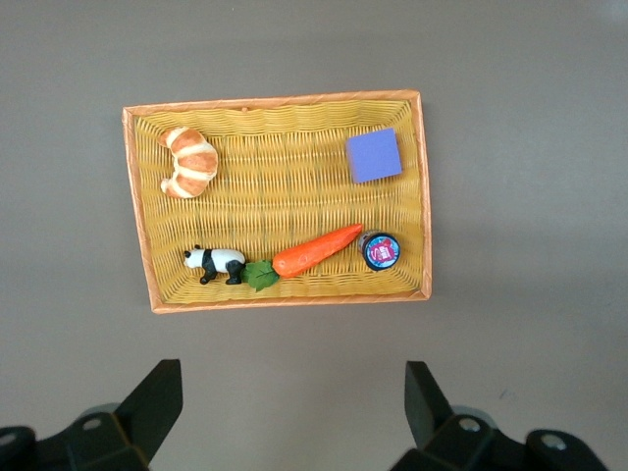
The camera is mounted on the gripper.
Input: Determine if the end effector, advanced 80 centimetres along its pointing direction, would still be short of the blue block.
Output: Nope.
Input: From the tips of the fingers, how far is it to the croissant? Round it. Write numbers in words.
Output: Forty-two centimetres.
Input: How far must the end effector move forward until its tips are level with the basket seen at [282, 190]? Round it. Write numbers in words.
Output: Forty-one centimetres.
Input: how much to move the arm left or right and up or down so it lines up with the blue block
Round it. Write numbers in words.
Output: Right eight centimetres, up fifteen centimetres.
